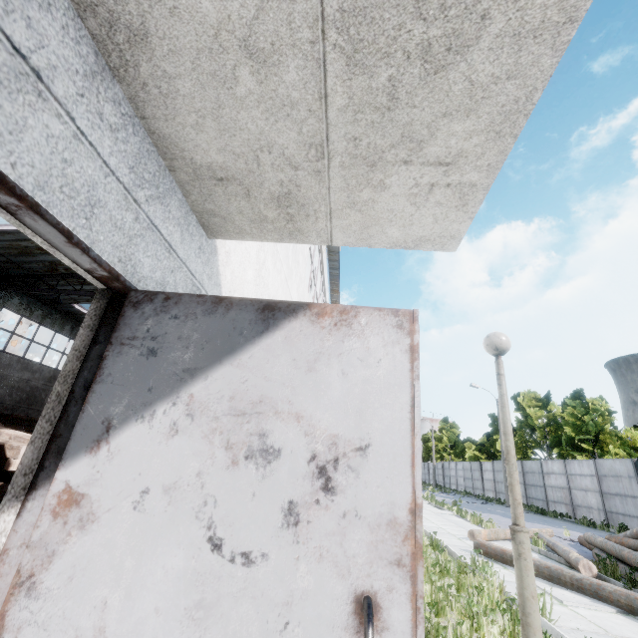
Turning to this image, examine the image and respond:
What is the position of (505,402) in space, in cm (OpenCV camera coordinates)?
(219, 97, 374)

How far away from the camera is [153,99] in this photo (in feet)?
4.02

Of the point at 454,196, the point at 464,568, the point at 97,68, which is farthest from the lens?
the point at 464,568

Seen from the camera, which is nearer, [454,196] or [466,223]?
[454,196]

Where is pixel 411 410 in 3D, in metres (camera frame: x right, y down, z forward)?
(0.31, 0.30, 1.06)

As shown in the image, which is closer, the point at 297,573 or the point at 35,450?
the point at 297,573

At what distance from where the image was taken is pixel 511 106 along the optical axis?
111 cm

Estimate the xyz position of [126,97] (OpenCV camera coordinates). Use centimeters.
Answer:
(-74, -86, 123)

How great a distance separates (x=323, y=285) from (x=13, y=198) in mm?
9758

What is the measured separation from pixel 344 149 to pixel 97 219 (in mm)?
985

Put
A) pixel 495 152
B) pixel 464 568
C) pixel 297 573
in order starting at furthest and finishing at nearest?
pixel 464 568
pixel 495 152
pixel 297 573

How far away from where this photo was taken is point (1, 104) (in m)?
0.82

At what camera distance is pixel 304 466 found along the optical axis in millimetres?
1010

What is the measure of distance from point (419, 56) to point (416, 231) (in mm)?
840

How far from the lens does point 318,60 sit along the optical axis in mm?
1046

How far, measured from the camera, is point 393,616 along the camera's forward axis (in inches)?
33.4

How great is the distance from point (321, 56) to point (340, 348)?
97cm

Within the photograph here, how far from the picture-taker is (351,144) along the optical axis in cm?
130

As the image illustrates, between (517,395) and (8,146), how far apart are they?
40.2m

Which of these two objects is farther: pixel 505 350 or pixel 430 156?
pixel 505 350

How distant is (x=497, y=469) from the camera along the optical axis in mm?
31922

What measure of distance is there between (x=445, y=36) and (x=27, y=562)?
2.00m

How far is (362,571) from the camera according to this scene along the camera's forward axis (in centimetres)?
89
